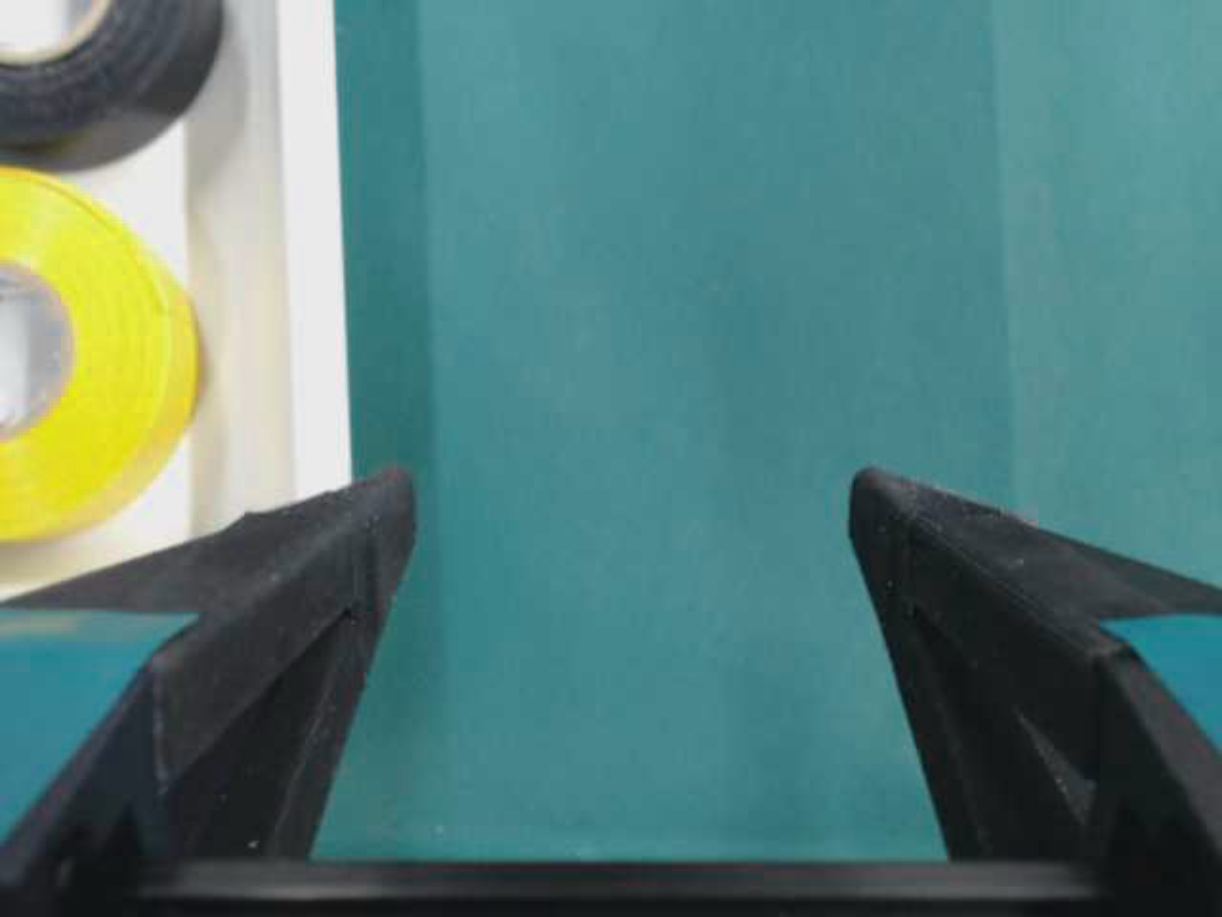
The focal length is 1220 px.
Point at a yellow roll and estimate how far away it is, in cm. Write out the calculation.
Pixel: (111, 428)
Edge pixels: (99, 205), (99, 520)
Size in pixels = 520 - 205 = 315 px
Actual size ~ 6.3 cm
Depth = focal length * actual size / size in pixels = 1220 * 6.3 / 315 = 24.4 cm
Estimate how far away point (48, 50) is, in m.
0.247
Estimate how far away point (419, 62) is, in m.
0.269
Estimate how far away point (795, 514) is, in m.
0.256
